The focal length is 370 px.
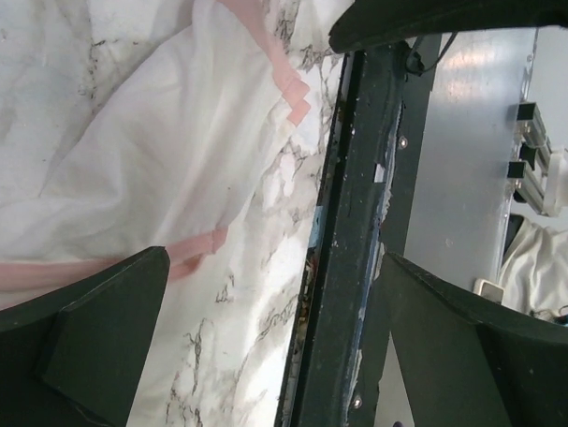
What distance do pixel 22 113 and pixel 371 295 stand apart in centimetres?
28.5

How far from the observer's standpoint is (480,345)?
0.071 meters

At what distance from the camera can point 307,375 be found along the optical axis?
0.279m

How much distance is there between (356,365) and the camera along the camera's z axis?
1.060ft

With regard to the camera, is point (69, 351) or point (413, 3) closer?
point (69, 351)

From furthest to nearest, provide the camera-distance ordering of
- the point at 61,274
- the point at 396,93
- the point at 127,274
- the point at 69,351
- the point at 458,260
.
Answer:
the point at 458,260 → the point at 396,93 → the point at 61,274 → the point at 127,274 → the point at 69,351

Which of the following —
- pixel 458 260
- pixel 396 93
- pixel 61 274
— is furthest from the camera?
pixel 458 260

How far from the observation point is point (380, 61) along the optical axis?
305 mm

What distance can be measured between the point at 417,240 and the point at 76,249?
0.337 metres

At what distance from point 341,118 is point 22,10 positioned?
202mm

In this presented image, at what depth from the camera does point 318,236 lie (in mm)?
284

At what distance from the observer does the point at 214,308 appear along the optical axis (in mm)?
203

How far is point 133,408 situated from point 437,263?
0.378 m

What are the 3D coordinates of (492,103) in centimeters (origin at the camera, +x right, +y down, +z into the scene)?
(31.5, -16.6, 54.8)

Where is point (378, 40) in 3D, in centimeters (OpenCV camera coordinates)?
(3.5, -6.5, 13.7)

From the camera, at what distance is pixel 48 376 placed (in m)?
0.076

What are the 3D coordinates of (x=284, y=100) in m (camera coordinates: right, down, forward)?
(0.001, -0.069, 0.226)

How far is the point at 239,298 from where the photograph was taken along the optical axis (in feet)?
0.707

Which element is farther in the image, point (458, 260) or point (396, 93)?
point (458, 260)

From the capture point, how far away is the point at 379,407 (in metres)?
0.368

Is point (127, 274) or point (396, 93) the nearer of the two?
point (127, 274)

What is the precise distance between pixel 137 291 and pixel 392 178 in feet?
0.877

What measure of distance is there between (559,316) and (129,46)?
1.082 meters
